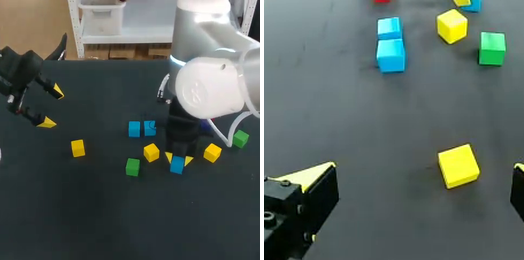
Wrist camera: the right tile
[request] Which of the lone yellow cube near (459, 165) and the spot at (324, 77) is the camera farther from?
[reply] The spot at (324, 77)
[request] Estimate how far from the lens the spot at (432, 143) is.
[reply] 25.5 centimeters
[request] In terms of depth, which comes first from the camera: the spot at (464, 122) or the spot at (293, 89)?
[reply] The spot at (464, 122)
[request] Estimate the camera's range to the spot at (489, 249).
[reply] 19.9 centimeters
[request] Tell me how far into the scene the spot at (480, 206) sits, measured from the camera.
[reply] 21.8 centimeters
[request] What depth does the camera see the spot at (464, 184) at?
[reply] 23.0 centimeters
